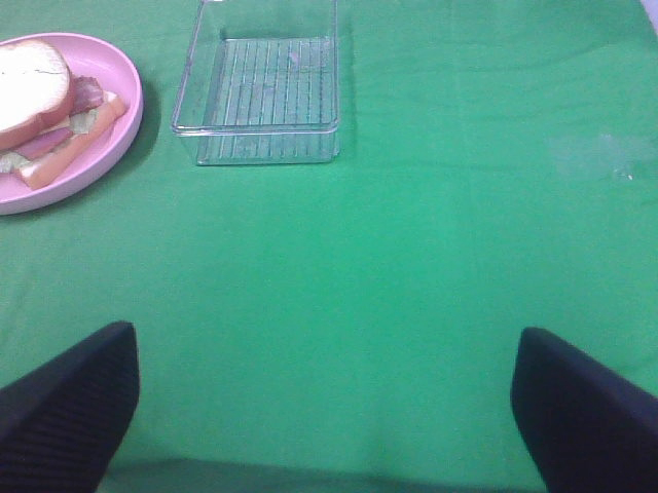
To line the gripper up with the sandwich at (36, 103), it needs to move 23 centimetres left.
To point right at the sandwich at (36, 103), the image-frame shift for the gripper is up.
The approach-axis offset between the TCP and the sandwich at (36, 103) is 33 centimetres.
